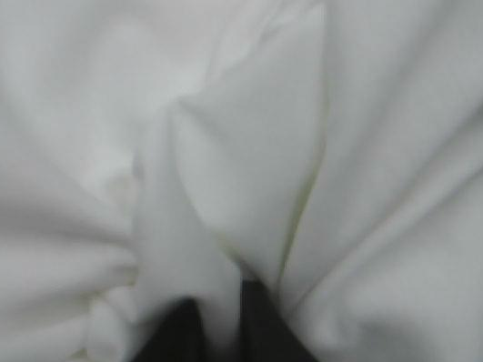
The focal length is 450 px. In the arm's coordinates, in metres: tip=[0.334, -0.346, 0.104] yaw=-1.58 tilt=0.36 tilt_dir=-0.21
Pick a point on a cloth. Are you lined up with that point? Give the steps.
Cloth: pixel (141, 155)
Where the gripper would land: (227, 313)
Gap right in the picture ~ -0.021 m
Gap up in the picture ~ 0.043 m
Picture right, in the arm's axes = (cos(yaw), sin(yaw)) = (cos(-1.58), sin(-1.58)) = (-0.009, -1.000)
Picture up, in the arm's axes = (-sin(yaw), cos(yaw)) = (1.000, -0.009)
Move = gap right * picture right + gap up * picture up = -0.021 * (-0.009, -1.000) + 0.043 * (1.000, -0.009) = (0.043, 0.021) m
Target = tip + move = (0.334, -0.346) + (0.043, 0.021) = (0.377, -0.325) m
Distance to move = sqrt(0.043**2 + 0.021**2) = 0.048 m
Lined up (within 0.02 m)? 0.048 >= 0.02, so no
